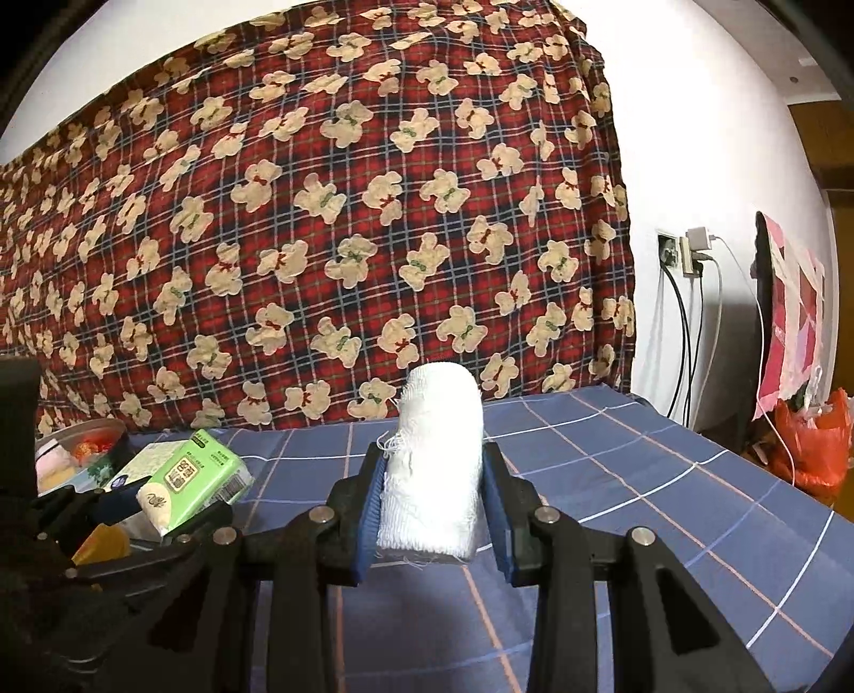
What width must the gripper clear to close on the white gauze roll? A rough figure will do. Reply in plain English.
Something like 32 millimetres.
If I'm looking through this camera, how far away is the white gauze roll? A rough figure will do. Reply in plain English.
Its depth is about 95 millimetres.
